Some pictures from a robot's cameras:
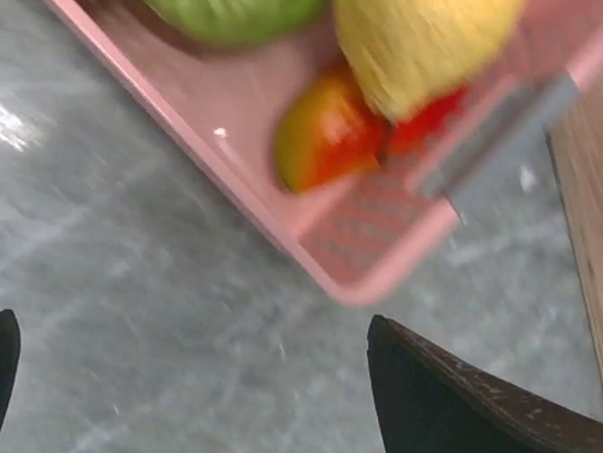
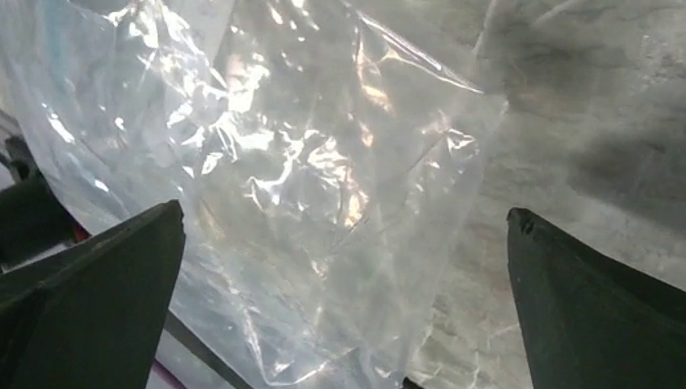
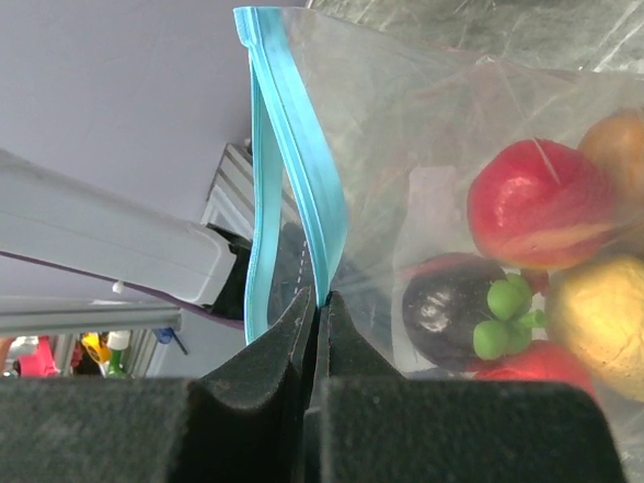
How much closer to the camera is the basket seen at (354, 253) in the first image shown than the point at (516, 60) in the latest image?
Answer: 9.0 cm
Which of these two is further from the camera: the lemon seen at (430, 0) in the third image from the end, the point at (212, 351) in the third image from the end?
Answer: The point at (212, 351) in the third image from the end
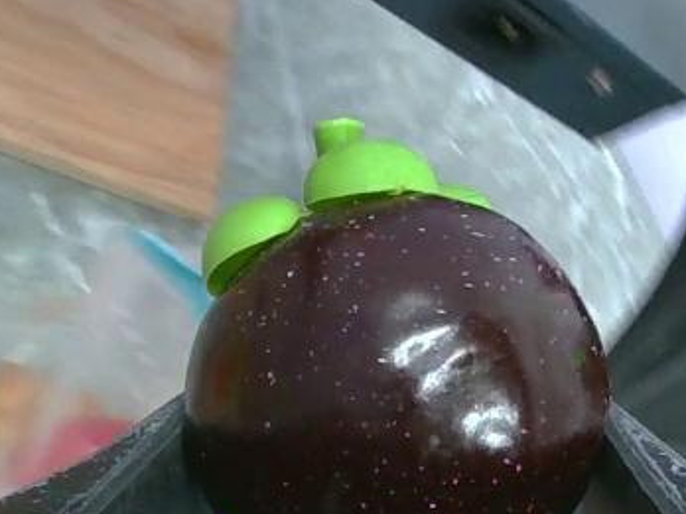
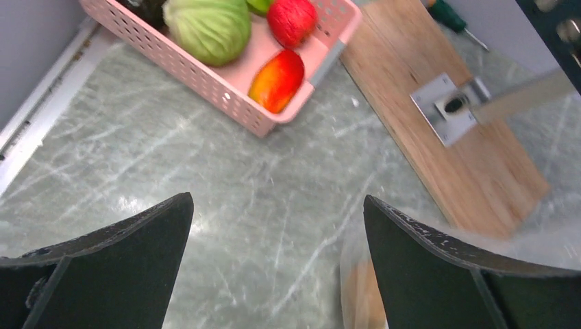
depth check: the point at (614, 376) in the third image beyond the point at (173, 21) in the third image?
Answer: No
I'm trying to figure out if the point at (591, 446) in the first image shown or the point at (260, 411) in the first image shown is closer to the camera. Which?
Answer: The point at (591, 446) in the first image shown
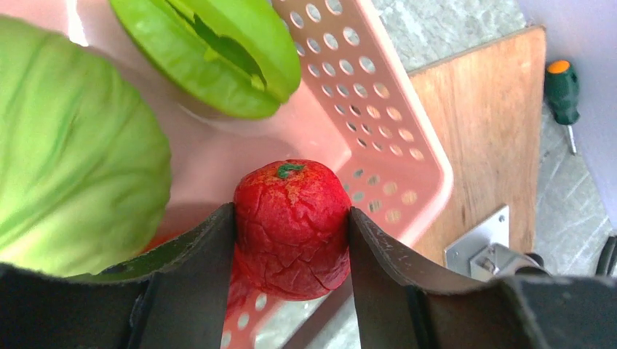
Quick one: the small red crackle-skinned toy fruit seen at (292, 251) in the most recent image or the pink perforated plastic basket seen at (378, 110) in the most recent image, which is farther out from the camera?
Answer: The pink perforated plastic basket
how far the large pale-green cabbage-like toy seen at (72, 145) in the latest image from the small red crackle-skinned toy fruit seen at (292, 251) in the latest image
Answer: 8.2 cm
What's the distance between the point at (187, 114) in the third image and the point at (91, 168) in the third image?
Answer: 14.1 cm
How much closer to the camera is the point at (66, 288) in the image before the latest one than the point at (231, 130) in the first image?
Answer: 24.4 cm
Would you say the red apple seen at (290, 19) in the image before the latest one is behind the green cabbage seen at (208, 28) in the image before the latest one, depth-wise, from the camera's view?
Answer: Yes
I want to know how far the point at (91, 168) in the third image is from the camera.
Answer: 61.8 cm
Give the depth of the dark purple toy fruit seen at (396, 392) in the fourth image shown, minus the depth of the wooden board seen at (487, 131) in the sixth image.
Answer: -18.5 cm
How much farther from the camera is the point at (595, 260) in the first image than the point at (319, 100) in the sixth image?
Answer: 19.2 cm
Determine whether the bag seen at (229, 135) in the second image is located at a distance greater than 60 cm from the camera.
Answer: No
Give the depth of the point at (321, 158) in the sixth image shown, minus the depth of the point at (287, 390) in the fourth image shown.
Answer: 11.5 cm
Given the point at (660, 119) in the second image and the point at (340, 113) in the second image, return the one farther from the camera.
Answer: The point at (340, 113) in the second image
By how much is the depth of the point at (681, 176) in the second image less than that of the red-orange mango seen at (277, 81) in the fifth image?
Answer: 22.3 cm
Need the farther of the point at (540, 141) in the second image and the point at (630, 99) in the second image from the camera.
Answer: The point at (540, 141) in the second image
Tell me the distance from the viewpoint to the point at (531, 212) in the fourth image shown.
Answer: 71.0 cm
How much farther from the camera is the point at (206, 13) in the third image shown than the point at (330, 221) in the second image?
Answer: 33.5 cm
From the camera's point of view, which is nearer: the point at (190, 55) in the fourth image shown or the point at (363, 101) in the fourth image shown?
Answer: The point at (190, 55) in the fourth image shown
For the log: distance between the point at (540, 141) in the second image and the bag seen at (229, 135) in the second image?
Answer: 15.7 cm
